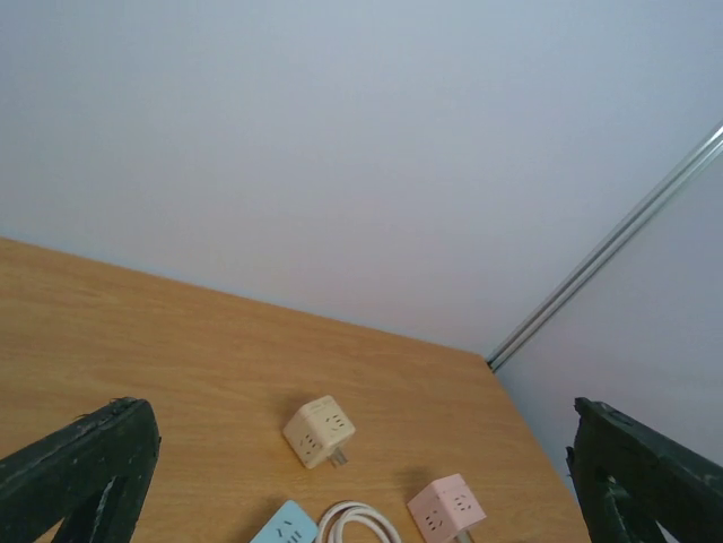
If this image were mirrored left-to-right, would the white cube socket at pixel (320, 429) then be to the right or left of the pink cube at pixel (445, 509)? right
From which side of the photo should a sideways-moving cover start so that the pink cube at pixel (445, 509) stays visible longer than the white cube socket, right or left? left
